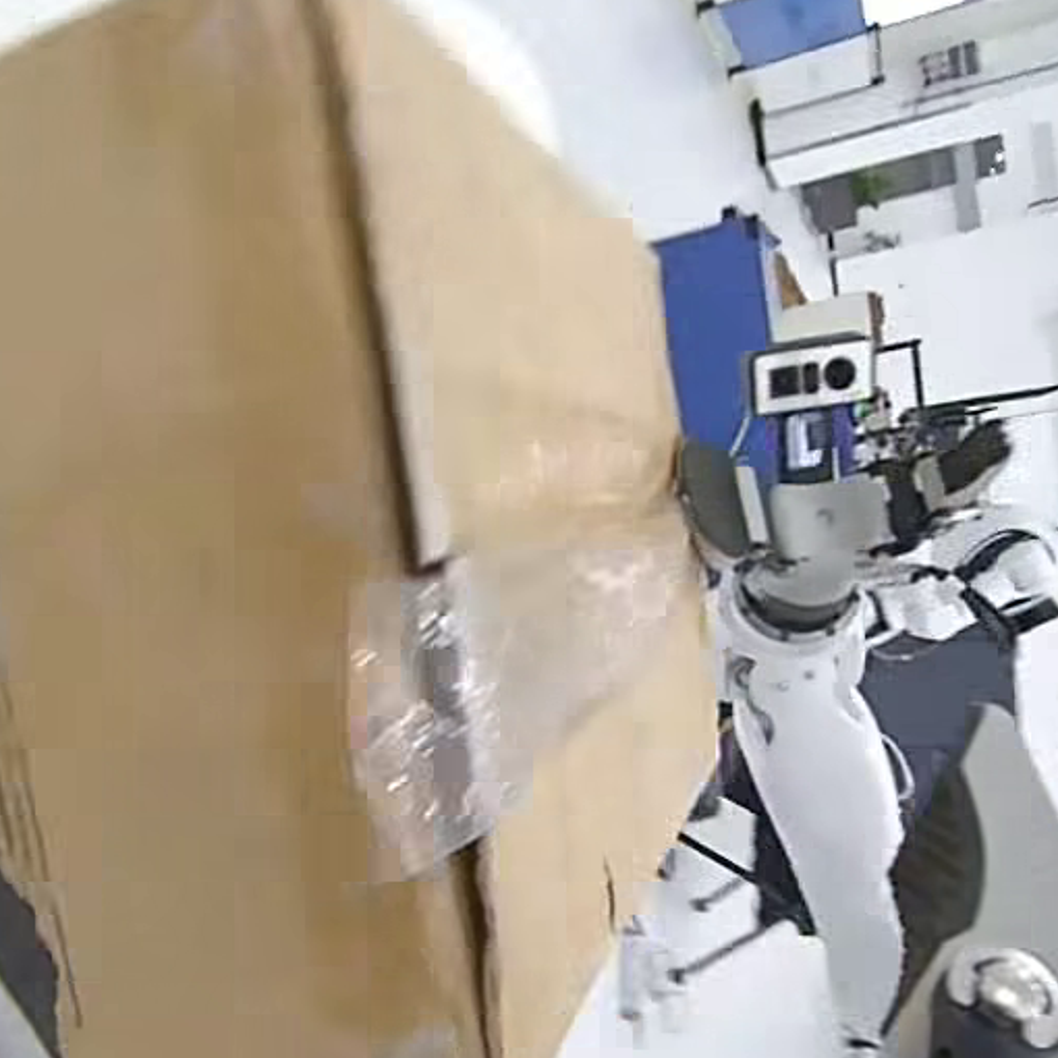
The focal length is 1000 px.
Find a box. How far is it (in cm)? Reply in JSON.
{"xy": [164, 490], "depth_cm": 19.6}
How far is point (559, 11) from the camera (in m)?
3.465
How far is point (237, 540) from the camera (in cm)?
19.1
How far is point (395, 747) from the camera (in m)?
0.188
